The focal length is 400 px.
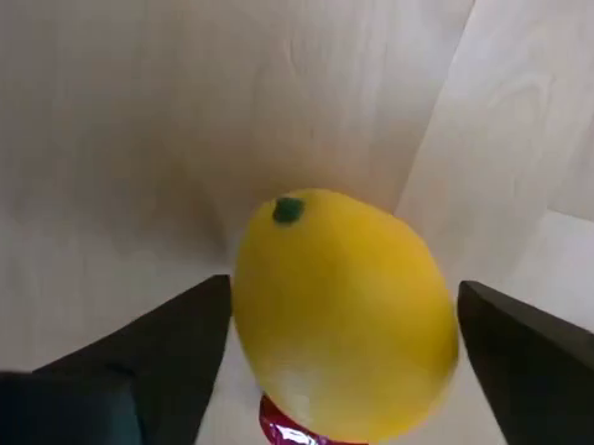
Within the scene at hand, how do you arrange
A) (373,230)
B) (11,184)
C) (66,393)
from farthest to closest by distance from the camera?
(11,184) → (373,230) → (66,393)

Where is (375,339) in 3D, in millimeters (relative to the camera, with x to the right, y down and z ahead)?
(16, 23, 80)

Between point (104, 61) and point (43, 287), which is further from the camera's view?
point (43, 287)

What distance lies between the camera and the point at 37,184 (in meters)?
0.11

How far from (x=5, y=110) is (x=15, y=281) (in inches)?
1.93

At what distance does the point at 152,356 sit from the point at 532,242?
0.12 meters

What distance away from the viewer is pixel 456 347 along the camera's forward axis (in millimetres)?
91

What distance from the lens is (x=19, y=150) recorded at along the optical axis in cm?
10.5

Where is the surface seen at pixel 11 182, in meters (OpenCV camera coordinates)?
(-0.075, -0.011, 0.108)

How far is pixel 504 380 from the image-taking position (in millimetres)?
84

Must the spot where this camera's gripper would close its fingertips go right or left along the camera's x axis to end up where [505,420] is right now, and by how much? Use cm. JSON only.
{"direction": "right", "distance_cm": 3.0}

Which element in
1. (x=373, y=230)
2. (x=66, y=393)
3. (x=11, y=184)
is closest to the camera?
(x=66, y=393)

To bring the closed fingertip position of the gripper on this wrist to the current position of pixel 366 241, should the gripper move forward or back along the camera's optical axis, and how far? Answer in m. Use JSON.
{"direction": "back", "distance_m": 0.024}

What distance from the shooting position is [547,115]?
11.2 cm

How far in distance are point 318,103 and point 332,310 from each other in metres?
0.06

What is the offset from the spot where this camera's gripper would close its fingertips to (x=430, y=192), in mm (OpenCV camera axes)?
(25, -28, 10)

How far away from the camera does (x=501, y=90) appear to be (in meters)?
0.11

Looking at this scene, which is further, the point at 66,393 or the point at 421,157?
the point at 421,157

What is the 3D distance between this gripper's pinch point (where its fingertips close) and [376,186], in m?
0.03

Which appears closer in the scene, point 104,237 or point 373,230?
point 373,230

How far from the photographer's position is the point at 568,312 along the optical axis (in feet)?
0.46

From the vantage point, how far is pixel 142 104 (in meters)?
0.10

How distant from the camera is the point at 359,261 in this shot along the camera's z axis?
0.08 metres

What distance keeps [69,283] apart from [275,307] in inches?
2.83

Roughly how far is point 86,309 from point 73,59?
7.1 cm

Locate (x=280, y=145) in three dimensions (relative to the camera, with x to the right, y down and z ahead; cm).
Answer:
(-0.4, -2.1, 10.9)

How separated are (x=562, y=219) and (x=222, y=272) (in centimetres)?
10.9
